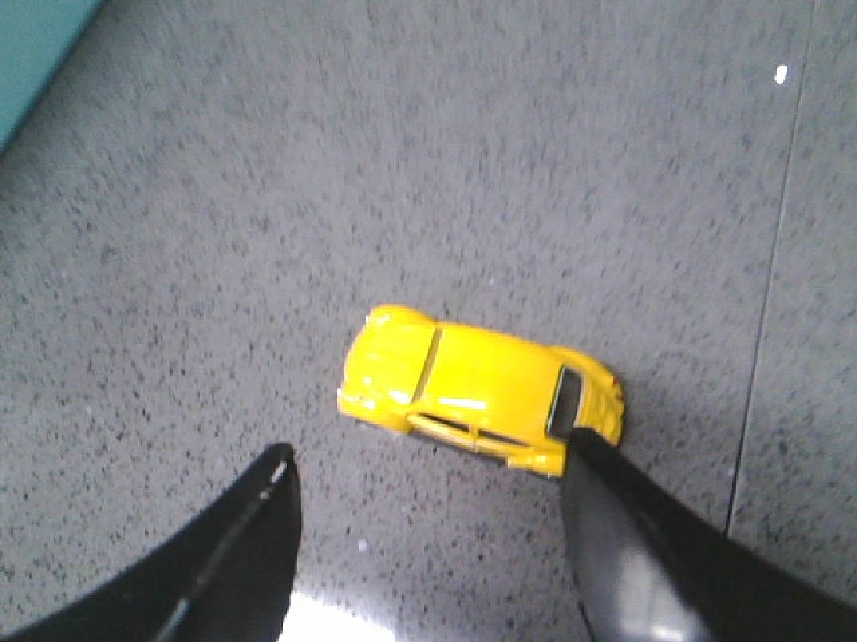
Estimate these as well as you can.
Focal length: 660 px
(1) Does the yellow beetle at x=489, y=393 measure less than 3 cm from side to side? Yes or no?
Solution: no
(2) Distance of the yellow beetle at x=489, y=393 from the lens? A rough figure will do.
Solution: 0.22 m
